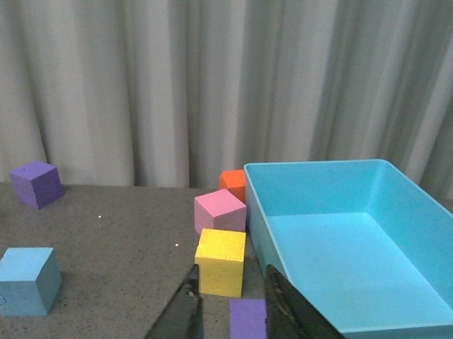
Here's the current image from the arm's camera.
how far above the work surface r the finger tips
around 27.7 cm
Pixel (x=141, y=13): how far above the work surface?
around 30.7 cm
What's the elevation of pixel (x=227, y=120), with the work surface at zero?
around 12.4 cm
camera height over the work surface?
around 34.8 cm
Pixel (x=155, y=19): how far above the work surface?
around 29.8 cm
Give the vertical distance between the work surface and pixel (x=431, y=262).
around 2.8 cm
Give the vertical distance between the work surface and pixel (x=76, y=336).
around 0.0 cm
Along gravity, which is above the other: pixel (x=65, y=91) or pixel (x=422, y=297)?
pixel (x=65, y=91)
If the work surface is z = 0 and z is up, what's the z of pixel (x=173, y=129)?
around 11.6 cm
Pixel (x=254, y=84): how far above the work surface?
around 18.8 cm
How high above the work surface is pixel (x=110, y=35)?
around 27.6 cm
